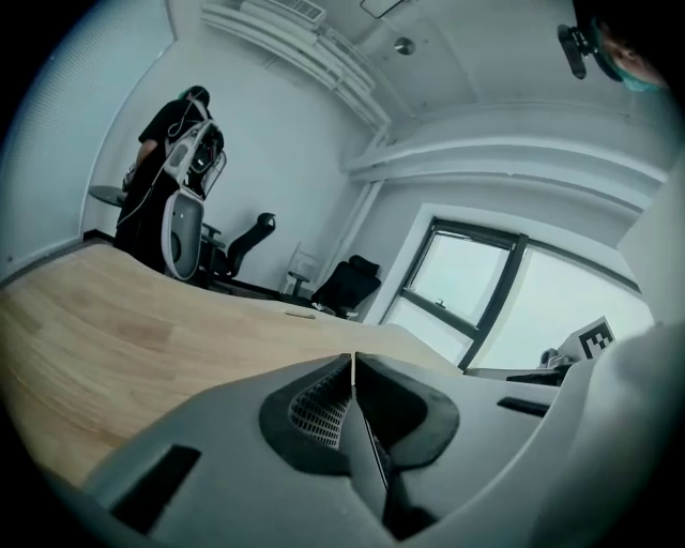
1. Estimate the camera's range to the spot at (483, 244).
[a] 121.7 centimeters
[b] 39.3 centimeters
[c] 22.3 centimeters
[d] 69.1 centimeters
[a] 121.7 centimeters
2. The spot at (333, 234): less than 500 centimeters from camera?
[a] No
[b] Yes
[b] Yes
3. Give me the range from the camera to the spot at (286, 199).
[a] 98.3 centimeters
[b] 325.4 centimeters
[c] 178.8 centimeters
[c] 178.8 centimeters
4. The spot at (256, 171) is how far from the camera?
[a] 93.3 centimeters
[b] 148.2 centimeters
[b] 148.2 centimeters
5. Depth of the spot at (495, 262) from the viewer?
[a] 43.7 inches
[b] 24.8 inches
[a] 43.7 inches
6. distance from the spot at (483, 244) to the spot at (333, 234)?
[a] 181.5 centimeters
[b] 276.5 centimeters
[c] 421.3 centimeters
[a] 181.5 centimeters
